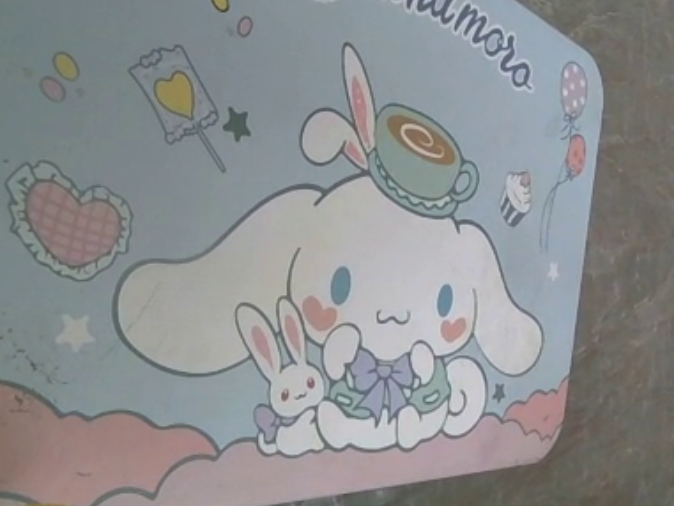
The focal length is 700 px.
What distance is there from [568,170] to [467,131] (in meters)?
0.049

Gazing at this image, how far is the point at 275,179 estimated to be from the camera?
0.138 m

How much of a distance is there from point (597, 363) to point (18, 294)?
0.333 meters

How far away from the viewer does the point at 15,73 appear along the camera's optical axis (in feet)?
0.352

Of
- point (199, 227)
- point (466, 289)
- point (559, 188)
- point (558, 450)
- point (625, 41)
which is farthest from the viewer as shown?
point (625, 41)

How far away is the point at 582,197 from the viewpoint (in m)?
0.212

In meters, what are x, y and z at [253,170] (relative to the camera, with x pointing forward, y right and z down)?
(0.134, -0.015, -0.015)

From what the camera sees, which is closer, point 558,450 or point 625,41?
point 558,450

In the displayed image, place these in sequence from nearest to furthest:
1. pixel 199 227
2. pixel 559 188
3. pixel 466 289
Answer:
pixel 199 227, pixel 466 289, pixel 559 188

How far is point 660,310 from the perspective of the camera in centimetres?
42.7

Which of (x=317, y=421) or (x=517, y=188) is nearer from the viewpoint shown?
(x=317, y=421)

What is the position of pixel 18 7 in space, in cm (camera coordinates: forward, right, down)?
(10.7, -4.6, -3.5)

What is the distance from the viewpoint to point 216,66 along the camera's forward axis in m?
0.128

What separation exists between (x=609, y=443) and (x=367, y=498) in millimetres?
197

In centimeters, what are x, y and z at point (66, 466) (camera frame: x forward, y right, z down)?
(11.4, -4.3, 3.4)

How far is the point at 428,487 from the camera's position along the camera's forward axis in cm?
28.6

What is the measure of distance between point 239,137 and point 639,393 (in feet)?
1.202

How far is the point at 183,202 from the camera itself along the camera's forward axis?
0.125 meters

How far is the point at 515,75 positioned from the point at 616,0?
0.755ft

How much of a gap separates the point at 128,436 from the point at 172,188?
4.3 cm

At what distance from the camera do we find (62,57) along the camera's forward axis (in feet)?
0.365

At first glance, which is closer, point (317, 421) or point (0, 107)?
point (0, 107)

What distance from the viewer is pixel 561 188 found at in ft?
0.669
